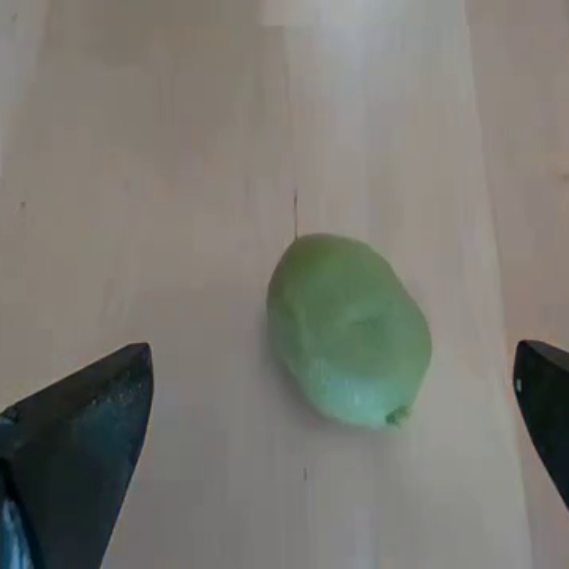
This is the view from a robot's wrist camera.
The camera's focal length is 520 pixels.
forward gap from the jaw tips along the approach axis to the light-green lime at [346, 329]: 3 centimetres
